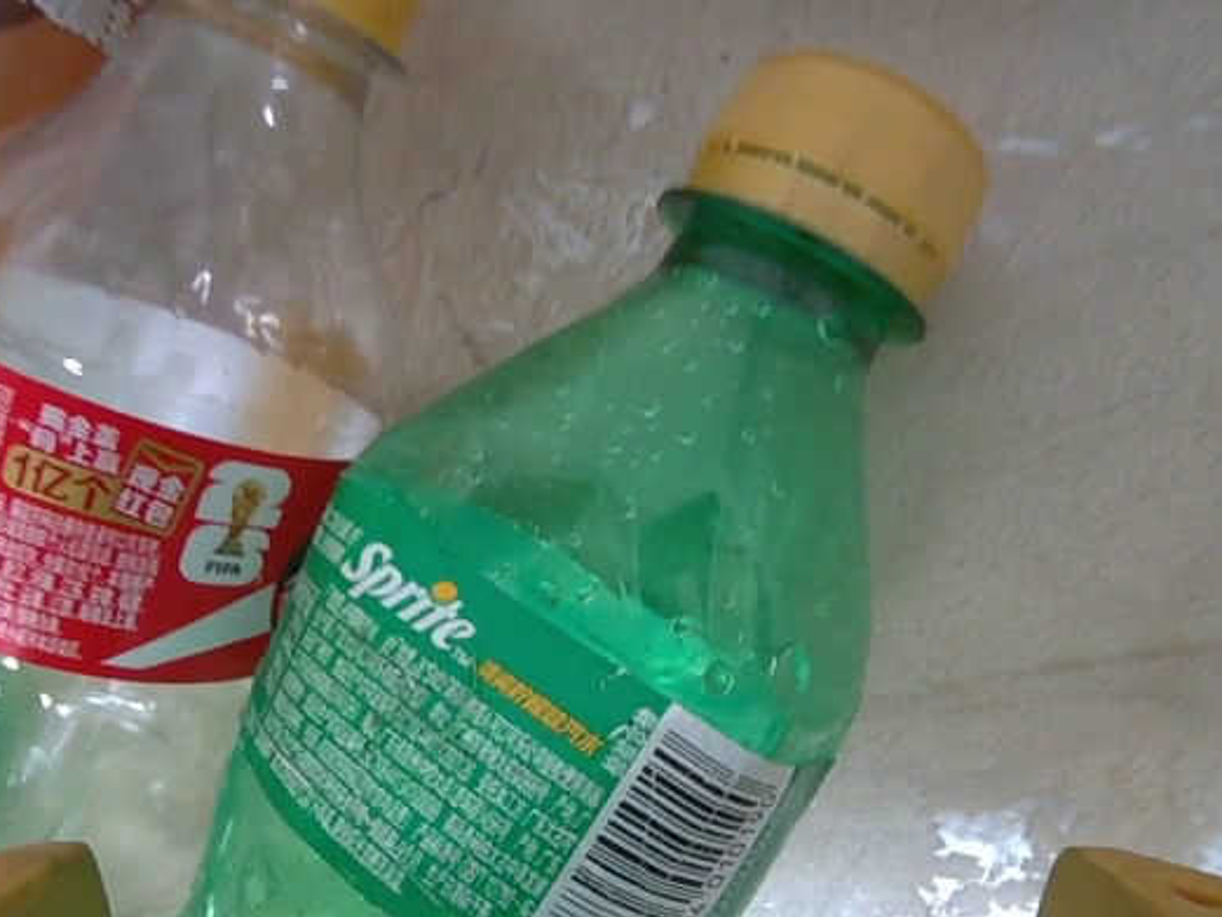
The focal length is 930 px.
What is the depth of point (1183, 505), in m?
0.109
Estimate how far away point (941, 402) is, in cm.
11.7
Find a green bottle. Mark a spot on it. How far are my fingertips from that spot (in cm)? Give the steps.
Where the fingertips would meet: pixel (571, 890), depth: about 9.4 cm
Green bottle: pixel (557, 693), depth: about 8.3 cm
Forward = object depth - fingertip depth = 8.3 - 9.4 = -1.1 cm
Right of the fingertips: about -0.1 cm
Down from the fingertips: about -2.2 cm
Total distance = sqrt(forward^2 + right^2 + down^2) = sqrt((-1.1)^2 + (-0.1)^2 + (-2.2)^2) = 2.5 cm
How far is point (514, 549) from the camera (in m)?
0.087
